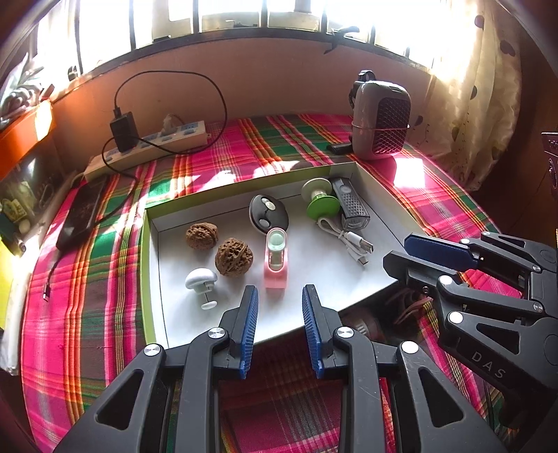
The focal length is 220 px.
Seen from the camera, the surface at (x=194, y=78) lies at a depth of 32.8 cm.
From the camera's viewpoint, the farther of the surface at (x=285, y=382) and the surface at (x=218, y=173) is the surface at (x=218, y=173).
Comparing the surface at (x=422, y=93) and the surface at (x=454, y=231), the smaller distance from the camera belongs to the surface at (x=454, y=231).
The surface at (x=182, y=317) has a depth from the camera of 14.8 cm.
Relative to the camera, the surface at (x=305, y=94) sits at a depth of 42.4 cm.
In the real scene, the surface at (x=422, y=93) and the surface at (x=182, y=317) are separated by 81.0 cm, point to point.
